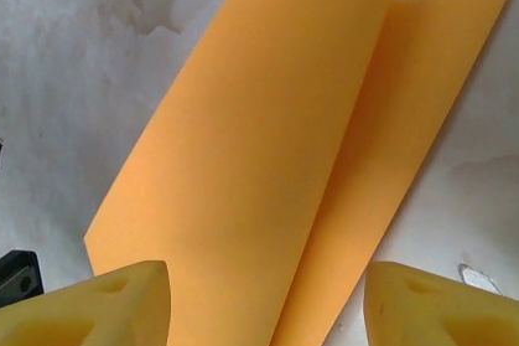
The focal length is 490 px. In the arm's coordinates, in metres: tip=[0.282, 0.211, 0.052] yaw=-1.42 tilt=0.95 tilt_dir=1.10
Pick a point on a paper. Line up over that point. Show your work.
Paper: at (271, 168)
Going straight down, the gripper lands at: (389, 250)
Offset right in the picture ≈ -0.010 m
Offset up in the picture ≈ 0.021 m
Picture right, in the arm's axes = (cos(yaw), sin(yaw)) = (cos(-1.42), sin(-1.42)) = (0.150, -0.989)
Picture up, in the arm's axes = (-sin(yaw), cos(yaw)) = (0.989, 0.150)
Move = offset right × picture right + offset up × picture up = -0.010 × (0.150, -0.989) + 0.021 × (0.989, 0.150) = (0.019, 0.013) m
Goal = tip + move = (0.282, 0.211) + (0.019, 0.013) = (0.301, 0.224) m
Distance to move = √(0.019² + 0.013²) = 0.023 m
Lined up before the move (within 0.02 m)? 0.023 ≥ 0.02, so no
